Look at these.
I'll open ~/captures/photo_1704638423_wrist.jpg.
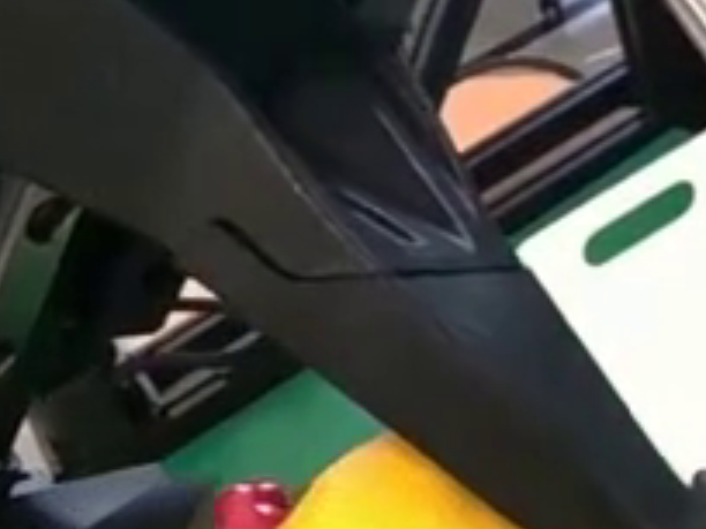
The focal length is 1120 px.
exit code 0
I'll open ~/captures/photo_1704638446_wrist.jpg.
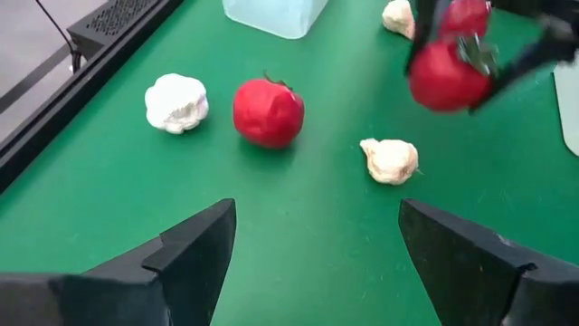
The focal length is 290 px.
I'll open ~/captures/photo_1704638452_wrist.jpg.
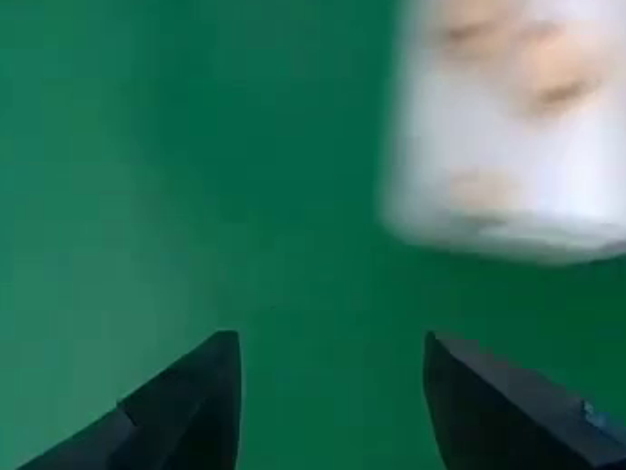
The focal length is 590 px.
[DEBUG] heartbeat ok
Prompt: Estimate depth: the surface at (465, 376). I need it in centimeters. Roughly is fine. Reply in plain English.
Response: About 9 centimetres from the camera.

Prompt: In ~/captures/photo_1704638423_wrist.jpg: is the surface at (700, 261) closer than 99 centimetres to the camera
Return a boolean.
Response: true

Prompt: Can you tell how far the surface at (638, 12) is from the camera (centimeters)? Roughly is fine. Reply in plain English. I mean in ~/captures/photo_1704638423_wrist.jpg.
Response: Somewhere near 59 centimetres.

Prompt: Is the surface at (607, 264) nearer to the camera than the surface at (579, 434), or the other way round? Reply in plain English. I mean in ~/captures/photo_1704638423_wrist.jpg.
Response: The nearer one is the surface at (579, 434).

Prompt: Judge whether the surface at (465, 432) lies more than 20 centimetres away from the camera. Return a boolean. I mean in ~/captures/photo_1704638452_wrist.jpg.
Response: false

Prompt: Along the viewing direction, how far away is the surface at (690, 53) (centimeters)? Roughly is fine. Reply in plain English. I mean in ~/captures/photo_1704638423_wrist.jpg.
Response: That's 61 centimetres.

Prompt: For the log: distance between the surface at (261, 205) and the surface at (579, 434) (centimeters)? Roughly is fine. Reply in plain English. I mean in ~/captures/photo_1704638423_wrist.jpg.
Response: Straight line: 3 centimetres.

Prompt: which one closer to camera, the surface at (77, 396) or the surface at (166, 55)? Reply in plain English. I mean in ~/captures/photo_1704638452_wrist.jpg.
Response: It looks like the surface at (77, 396) is nearer.

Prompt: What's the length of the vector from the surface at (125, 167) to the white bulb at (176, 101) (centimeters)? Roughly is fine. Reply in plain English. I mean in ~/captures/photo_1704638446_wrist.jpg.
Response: approx 8 centimetres

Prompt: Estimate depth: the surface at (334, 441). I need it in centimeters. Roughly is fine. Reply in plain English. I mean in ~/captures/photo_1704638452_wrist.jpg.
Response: Estimated at 29 centimetres.

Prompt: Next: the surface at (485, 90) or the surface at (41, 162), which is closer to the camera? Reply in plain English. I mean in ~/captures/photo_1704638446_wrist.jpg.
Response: The nearer one is the surface at (485, 90).

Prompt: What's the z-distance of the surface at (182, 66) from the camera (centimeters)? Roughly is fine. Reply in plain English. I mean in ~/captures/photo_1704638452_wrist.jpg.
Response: It's about 32 centimetres away.

